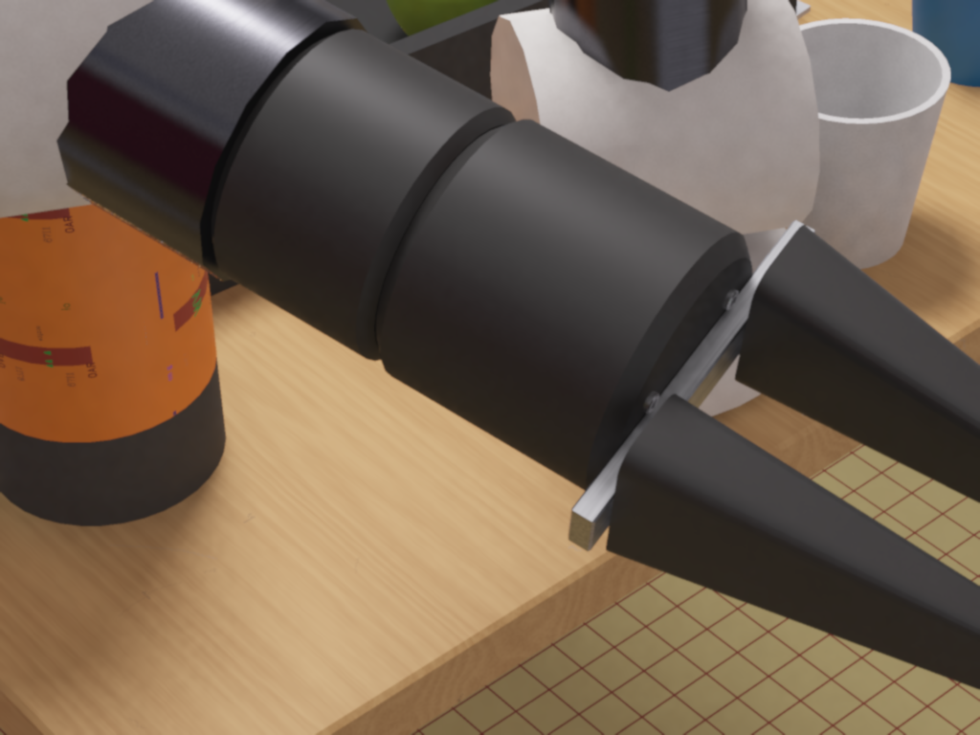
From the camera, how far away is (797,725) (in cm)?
180.1

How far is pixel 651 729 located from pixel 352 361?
88.3 centimetres

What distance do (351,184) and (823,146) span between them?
1.439 feet

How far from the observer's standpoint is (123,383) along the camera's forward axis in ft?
2.847

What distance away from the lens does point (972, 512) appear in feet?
6.457

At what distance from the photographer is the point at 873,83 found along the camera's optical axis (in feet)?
3.343

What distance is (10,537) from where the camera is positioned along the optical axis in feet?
2.960

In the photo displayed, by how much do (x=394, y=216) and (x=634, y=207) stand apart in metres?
0.053

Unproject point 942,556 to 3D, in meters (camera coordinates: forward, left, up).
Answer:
(1.931, -0.345, -0.144)

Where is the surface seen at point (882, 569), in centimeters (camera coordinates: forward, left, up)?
(52.6, -8.2, -4.2)

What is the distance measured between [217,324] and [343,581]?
0.155m

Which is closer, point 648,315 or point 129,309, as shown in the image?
point 648,315

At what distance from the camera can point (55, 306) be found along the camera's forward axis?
842mm

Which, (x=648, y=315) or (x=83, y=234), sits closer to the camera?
(x=648, y=315)

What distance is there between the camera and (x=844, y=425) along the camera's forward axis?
1.890ft

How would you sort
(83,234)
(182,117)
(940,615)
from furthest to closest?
(83,234) → (182,117) → (940,615)

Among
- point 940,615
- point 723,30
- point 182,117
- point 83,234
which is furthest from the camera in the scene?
point 723,30

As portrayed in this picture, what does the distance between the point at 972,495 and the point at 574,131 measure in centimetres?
33.5

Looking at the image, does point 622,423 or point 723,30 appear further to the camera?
point 723,30

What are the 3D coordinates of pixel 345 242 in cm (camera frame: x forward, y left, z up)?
(56.1, 3.2, 2.8)

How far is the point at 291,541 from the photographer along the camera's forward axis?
89.8 cm

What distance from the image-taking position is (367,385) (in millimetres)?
963

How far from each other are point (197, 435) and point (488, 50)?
0.222 m
